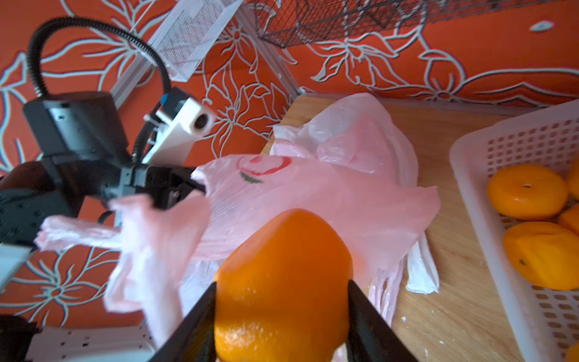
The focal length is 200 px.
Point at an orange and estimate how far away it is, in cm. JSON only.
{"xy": [282, 278], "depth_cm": 7.7}
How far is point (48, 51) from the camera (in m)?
0.43
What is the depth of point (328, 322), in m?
0.07
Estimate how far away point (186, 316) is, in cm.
7.2
